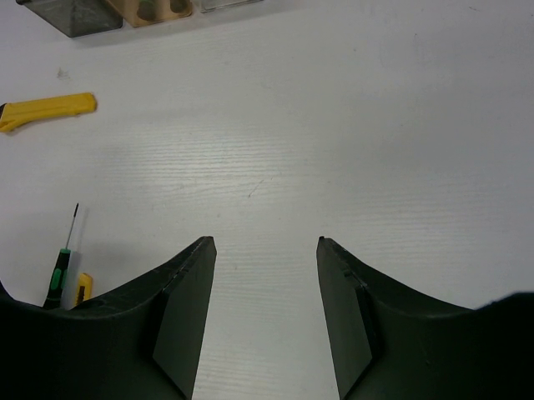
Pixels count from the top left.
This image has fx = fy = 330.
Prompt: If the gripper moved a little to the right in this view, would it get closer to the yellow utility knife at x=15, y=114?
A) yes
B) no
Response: B) no

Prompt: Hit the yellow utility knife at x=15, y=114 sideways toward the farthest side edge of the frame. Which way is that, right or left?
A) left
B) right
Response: B) right

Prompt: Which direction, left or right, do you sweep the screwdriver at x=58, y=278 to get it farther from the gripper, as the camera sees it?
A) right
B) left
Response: B) left

